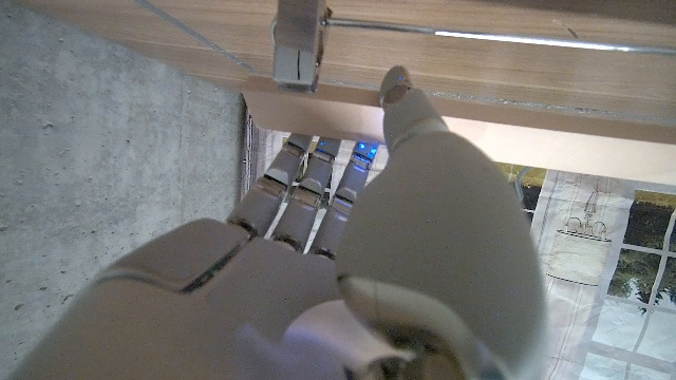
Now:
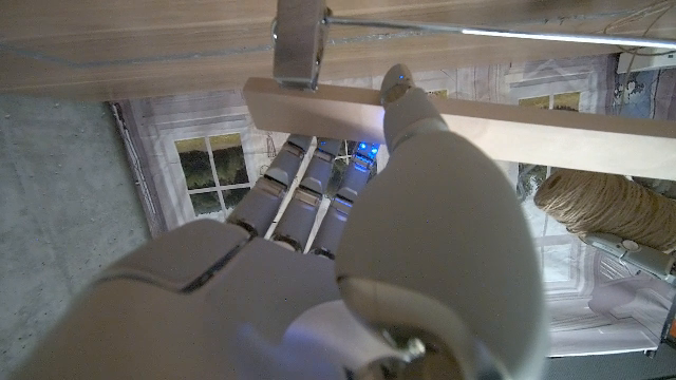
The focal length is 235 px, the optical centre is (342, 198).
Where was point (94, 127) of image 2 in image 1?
[230, 110]
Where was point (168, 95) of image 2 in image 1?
hidden
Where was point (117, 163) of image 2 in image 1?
[235, 141]
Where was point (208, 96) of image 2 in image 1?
hidden
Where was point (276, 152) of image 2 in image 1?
hidden
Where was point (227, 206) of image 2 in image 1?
hidden
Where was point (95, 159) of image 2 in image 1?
[223, 135]
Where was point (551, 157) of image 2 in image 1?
moved
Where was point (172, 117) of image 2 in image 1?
hidden
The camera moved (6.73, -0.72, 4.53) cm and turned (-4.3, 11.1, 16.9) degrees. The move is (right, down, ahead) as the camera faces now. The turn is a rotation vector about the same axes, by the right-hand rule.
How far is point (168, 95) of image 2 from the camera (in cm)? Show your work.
Same point in image 1: hidden, so can't triangulate
Depth by eye ≈ 55.5 cm
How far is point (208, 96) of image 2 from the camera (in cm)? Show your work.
Same point in image 1: hidden, so can't triangulate
Depth by eye ≈ 57.0 cm
